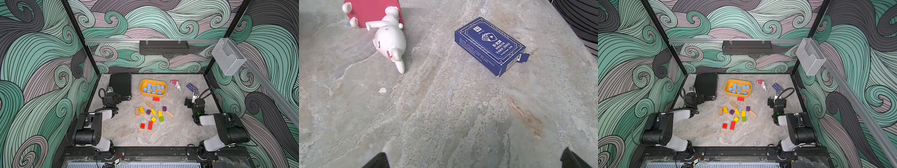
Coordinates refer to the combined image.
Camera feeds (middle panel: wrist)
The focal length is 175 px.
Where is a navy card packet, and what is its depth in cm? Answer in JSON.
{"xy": [490, 44], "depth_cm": 25.8}
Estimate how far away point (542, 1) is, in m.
0.397
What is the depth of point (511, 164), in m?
0.175
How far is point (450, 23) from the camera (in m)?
0.309
